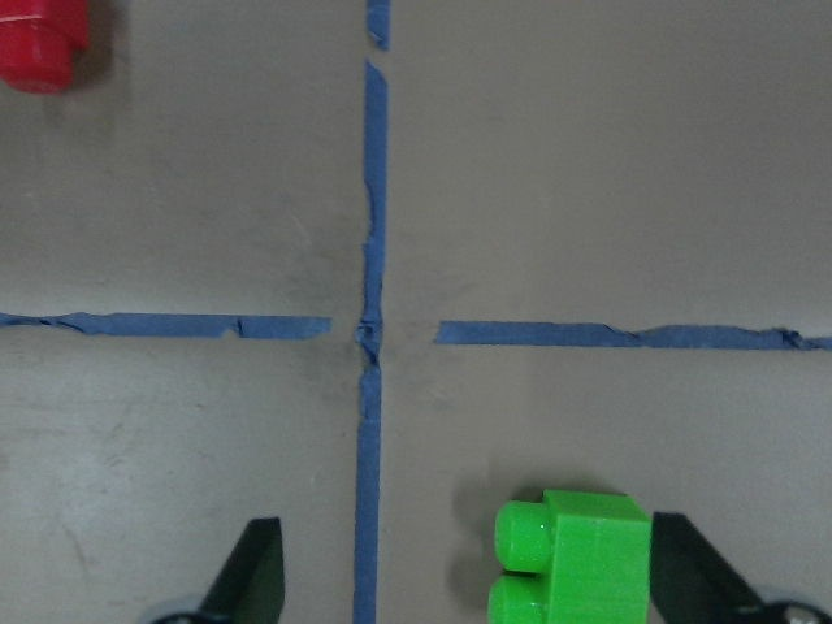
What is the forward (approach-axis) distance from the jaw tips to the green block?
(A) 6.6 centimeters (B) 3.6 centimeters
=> (A)
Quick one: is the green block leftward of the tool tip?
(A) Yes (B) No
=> (B)
